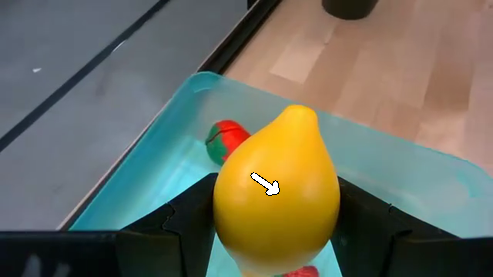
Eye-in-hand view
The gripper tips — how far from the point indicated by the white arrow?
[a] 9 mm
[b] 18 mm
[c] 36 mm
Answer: [c] 36 mm
